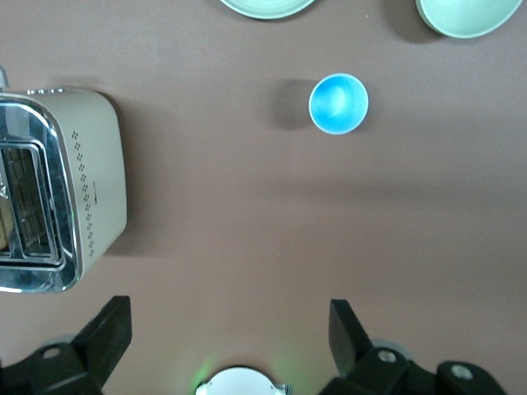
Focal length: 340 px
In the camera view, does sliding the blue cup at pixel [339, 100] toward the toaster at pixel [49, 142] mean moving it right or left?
Left.
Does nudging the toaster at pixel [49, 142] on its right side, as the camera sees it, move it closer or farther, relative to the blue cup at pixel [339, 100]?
Farther.
